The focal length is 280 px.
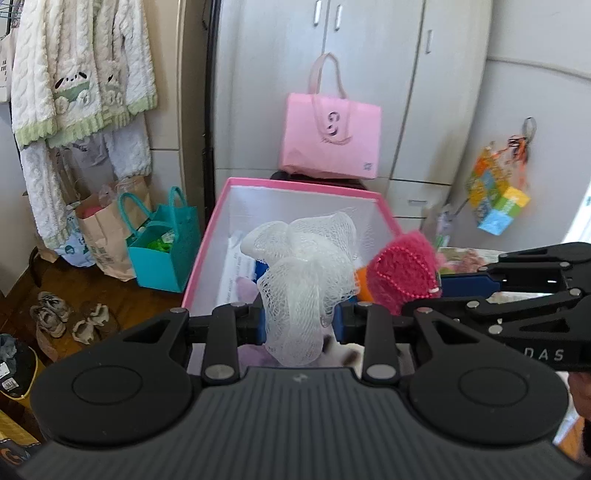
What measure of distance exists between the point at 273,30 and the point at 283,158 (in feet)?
1.484

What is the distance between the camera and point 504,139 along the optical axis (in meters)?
0.803

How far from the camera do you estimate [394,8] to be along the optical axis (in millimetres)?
702

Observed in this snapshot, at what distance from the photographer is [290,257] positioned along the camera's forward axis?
5.37 inches

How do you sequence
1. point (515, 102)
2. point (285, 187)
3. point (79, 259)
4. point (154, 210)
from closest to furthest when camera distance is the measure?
1. point (285, 187)
2. point (515, 102)
3. point (79, 259)
4. point (154, 210)

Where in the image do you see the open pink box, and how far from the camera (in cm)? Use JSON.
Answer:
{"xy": [295, 185], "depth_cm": 35.7}

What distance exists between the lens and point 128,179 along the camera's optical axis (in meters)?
0.934

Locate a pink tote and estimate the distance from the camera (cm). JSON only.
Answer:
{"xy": [329, 144], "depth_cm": 86.5}

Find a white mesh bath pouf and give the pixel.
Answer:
[307,276]

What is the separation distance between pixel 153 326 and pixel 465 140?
1313 mm

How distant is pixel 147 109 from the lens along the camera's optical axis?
0.791m

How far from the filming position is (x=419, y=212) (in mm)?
1240

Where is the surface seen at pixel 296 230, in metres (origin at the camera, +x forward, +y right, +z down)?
(0.155, -0.001, 0.001)

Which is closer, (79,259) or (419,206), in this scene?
(79,259)

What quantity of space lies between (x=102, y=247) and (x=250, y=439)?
1.048 meters

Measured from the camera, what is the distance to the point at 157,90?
2.900ft

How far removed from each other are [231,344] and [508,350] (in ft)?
0.270

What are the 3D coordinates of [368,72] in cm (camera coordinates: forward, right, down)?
(84.8, 24.8, -55.7)

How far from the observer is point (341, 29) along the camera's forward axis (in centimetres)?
75.1

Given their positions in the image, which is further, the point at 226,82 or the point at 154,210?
the point at 154,210
